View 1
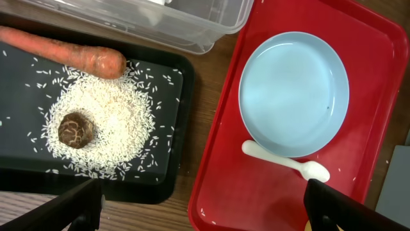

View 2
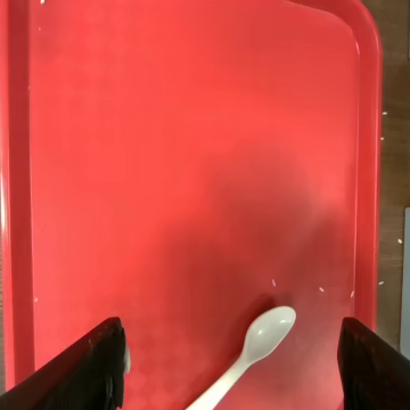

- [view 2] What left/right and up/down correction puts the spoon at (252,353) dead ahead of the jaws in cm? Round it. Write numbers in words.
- one centimetre to the right, sixteen centimetres down
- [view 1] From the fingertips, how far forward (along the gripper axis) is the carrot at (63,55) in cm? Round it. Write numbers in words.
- seventeen centimetres
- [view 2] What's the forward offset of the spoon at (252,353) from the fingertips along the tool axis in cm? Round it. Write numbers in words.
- fourteen centimetres
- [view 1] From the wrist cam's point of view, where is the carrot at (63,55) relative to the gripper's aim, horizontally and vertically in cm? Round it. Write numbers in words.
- sixteen centimetres to the left, three centimetres up
